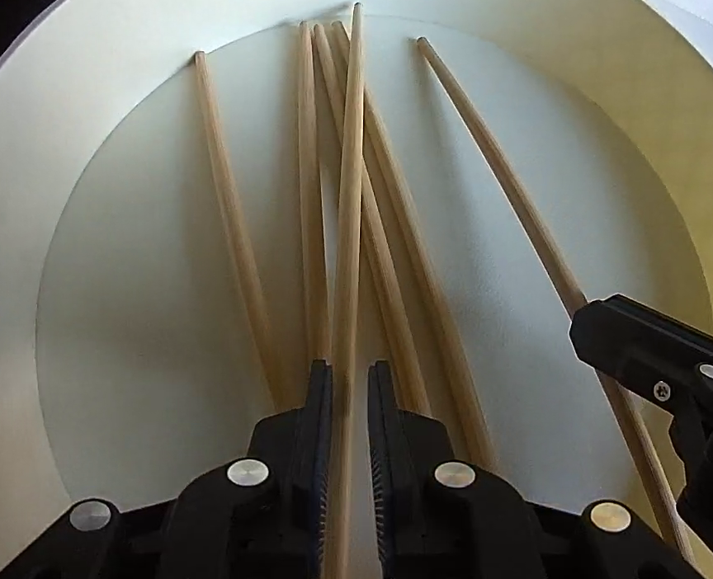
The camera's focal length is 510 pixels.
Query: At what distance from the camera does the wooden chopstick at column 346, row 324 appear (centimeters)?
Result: 14.8
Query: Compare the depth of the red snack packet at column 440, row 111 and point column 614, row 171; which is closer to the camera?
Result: Not in frame.
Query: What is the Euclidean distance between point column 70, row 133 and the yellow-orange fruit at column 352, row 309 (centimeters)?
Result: No yellow-orange fruit visible.
